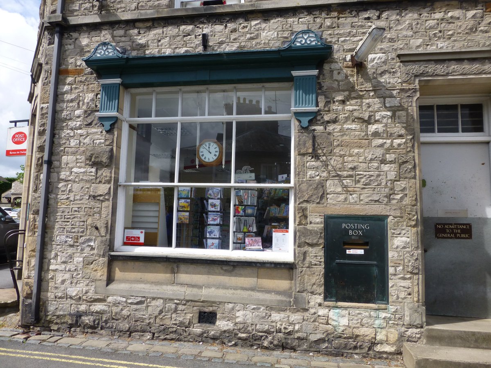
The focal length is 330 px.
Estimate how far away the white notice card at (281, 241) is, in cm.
487.9
